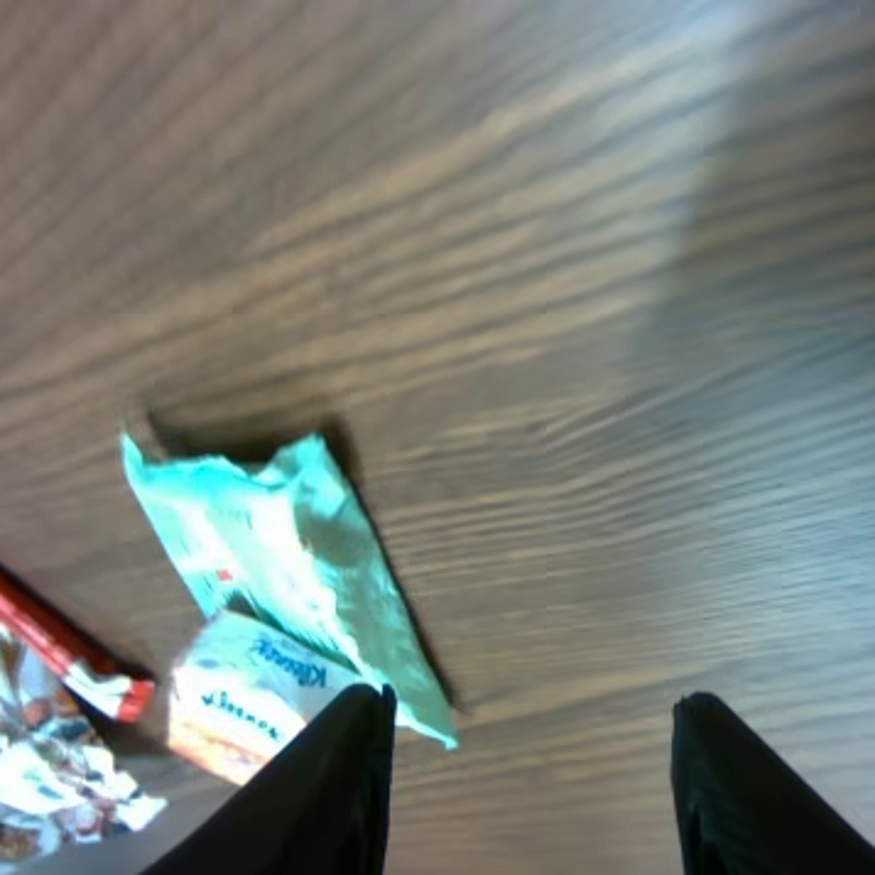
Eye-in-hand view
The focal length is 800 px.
- the green packet fingertip range: 5.8 inches
